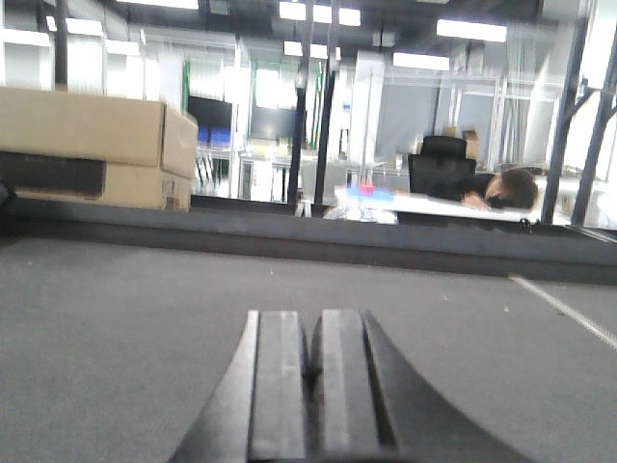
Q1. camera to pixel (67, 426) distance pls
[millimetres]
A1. 386 mm from the camera.

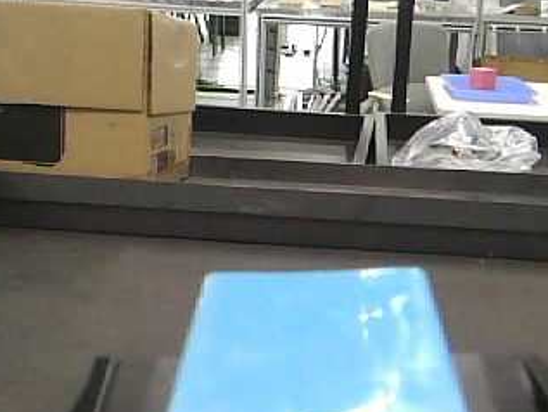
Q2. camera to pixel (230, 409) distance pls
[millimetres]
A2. 86 mm from the camera.

